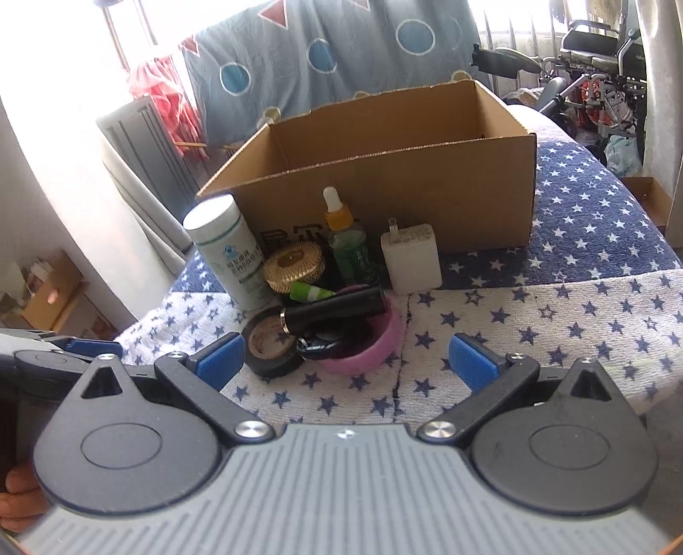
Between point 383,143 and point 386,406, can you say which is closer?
point 386,406

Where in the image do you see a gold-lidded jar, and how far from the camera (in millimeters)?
(295, 265), 287 millimeters

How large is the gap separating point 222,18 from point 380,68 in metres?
1.071

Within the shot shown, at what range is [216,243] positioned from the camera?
0.269 meters

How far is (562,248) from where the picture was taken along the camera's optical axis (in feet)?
0.876

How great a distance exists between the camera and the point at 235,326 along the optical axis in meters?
0.315

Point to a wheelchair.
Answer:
[598,64]

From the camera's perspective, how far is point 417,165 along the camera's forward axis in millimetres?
246

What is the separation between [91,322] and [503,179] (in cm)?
140.7

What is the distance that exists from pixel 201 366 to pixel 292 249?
0.224 metres

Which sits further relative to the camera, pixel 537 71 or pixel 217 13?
pixel 217 13

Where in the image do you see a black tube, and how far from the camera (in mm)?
(333, 309), 241 mm

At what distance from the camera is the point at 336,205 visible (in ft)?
0.868

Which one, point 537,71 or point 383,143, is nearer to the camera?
point 383,143

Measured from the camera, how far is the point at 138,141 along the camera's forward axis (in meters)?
1.180

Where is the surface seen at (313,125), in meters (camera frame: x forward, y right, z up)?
(0.459, -0.048, 0.207)

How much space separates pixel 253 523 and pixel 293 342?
23.7cm

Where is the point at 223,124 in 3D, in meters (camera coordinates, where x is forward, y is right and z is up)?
(1.917, -0.819, 0.919)

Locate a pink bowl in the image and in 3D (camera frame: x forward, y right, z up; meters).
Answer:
(376, 349), at (0.226, 0.023, -0.065)

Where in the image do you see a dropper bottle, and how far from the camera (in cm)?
(348, 243), 27.6 cm

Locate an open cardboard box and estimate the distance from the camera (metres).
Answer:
[427, 188], 0.260 metres

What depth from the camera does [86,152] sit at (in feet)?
2.811

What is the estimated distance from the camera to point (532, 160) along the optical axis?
22.4 centimetres
